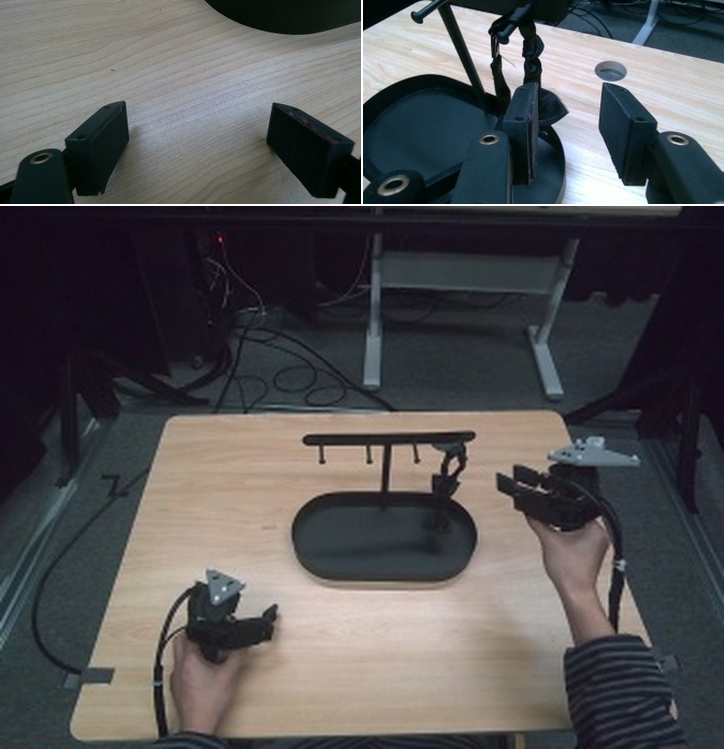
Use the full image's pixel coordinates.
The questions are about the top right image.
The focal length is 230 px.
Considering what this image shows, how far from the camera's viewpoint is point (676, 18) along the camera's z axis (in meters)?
1.571

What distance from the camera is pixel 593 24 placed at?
162.6 cm

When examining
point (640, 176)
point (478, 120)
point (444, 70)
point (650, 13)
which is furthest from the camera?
point (650, 13)

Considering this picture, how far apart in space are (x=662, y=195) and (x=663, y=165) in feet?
0.037

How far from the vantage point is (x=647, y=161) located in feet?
0.250

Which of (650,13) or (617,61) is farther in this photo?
(650,13)

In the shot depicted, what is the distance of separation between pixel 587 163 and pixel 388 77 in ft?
1.206

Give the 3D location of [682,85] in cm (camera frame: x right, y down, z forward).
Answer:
(20.3, -2.4, 33.1)

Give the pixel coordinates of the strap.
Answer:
(530, 55)

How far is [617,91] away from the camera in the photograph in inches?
3.70

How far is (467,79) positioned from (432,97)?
61 millimetres

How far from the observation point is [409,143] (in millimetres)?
308

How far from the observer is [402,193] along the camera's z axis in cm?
5.5

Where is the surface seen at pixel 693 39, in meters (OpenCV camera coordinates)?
(0.934, -0.391, 1.404)

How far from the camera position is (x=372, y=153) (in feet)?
0.998

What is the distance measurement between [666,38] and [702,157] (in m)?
1.619

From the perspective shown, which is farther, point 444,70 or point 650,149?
point 444,70

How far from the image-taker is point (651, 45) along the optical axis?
1.397m
